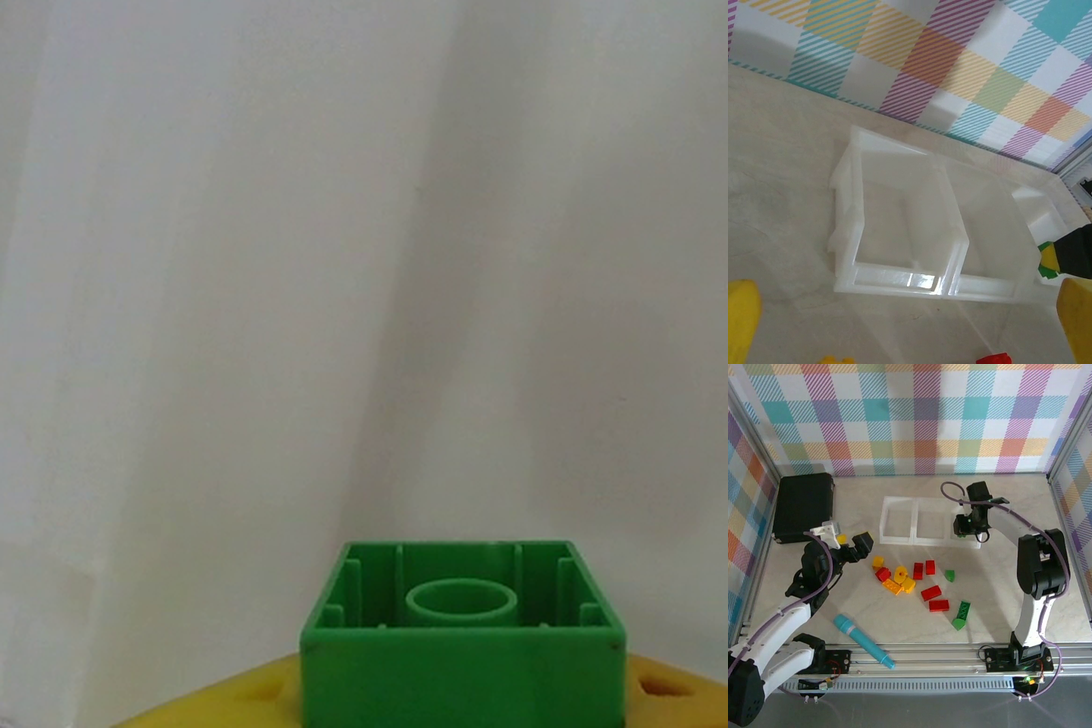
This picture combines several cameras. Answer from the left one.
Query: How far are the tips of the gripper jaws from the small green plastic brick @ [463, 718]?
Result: Approx. 0.025 m.
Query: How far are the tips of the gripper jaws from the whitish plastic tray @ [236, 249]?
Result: Approx. 0.106 m.
